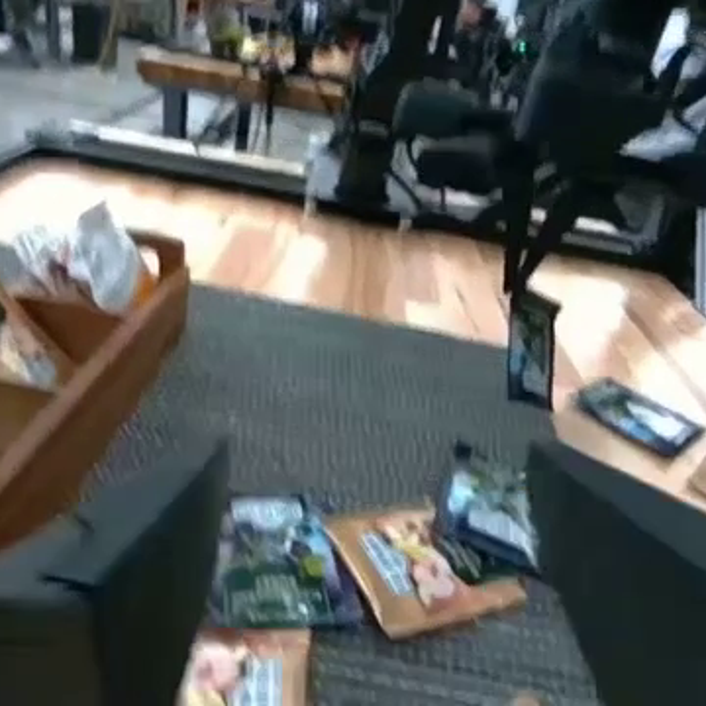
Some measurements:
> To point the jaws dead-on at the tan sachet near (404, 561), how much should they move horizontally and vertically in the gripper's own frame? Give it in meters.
0.021 m to the right and 0.126 m down
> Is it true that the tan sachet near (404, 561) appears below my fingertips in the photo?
yes
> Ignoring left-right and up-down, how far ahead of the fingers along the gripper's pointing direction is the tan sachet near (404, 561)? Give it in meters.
0.139 m
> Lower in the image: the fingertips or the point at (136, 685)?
the point at (136, 685)
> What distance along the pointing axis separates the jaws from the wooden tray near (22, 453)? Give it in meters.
0.121 m
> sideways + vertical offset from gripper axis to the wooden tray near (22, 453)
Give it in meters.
0.131 m to the left and 0.062 m down
